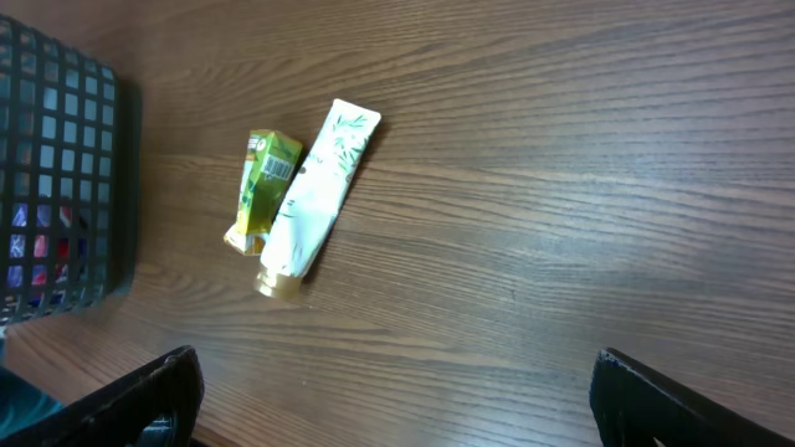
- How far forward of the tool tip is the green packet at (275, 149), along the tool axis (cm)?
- approximately 34.1 cm
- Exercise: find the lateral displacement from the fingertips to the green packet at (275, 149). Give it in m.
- 0.126 m to the left
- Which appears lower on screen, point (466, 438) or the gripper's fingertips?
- point (466, 438)
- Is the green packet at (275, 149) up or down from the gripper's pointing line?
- down
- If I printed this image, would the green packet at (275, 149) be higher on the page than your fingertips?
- yes
